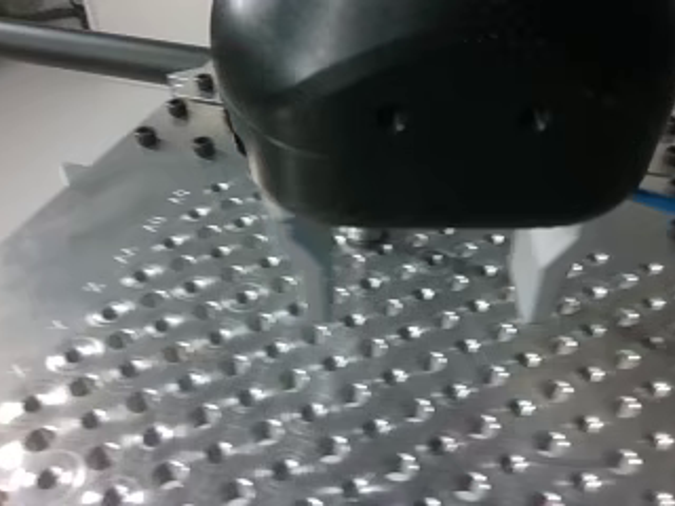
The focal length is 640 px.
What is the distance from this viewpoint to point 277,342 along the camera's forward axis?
0.723 ft

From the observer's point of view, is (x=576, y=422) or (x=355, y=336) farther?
(x=355, y=336)

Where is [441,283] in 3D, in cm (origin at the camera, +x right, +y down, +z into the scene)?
(3.9, 1.1, 23.8)

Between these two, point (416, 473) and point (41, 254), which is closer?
point (416, 473)

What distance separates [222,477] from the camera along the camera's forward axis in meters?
0.18

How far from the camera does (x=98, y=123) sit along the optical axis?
1.68m

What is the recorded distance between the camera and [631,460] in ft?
0.60

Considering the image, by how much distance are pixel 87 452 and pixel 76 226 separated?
0.11m

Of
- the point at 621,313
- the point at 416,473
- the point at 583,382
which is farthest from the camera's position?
the point at 621,313

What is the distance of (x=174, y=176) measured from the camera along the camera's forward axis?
295mm

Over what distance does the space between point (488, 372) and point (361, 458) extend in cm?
5.1

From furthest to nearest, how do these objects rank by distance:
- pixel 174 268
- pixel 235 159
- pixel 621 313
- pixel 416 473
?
pixel 235 159 > pixel 174 268 > pixel 621 313 > pixel 416 473

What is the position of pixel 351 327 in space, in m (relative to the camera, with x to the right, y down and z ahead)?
(0.005, 0.026, 0.224)

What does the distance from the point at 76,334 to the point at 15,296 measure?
32 millimetres

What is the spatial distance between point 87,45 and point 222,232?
281 mm

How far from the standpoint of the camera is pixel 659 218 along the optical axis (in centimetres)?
26.6

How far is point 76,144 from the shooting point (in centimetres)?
161.0

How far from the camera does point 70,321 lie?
230mm

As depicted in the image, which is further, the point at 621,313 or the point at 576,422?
the point at 621,313

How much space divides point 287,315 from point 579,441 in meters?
0.10

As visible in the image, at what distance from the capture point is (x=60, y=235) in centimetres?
26.3

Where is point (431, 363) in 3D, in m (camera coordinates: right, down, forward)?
(0.031, 0.037, 0.211)

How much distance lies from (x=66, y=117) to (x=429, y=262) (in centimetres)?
167.2
